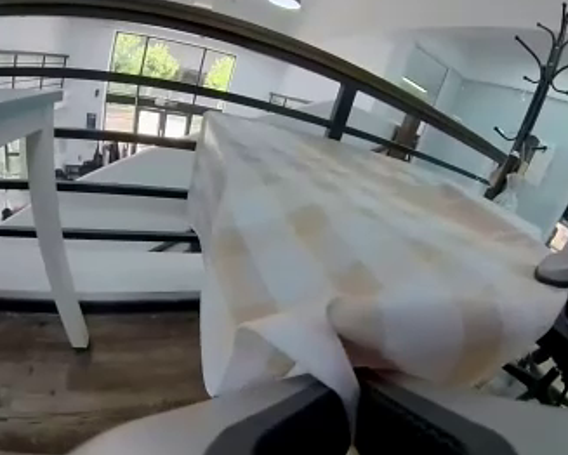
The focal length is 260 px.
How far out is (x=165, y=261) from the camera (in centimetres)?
110.2

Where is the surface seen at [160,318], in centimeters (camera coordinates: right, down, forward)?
(-47.1, 33.0, 95.1)

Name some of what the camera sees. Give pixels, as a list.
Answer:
- tablecloth (369, 257)

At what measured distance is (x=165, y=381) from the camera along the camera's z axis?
0.74 metres

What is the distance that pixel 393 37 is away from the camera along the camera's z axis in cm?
297.3

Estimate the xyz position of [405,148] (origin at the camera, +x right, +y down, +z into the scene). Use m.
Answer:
(0.532, -0.369, 1.075)

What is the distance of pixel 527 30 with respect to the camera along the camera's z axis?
52.71 inches

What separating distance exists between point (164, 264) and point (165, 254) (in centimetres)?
7.1

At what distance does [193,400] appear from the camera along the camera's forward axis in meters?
0.70

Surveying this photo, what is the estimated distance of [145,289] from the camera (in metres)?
0.95

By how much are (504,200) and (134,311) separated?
5.141 ft

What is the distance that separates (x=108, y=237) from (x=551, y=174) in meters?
4.35

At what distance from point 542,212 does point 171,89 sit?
404.4 centimetres

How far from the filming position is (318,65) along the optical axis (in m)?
0.80

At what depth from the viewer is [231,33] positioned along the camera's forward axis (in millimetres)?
692
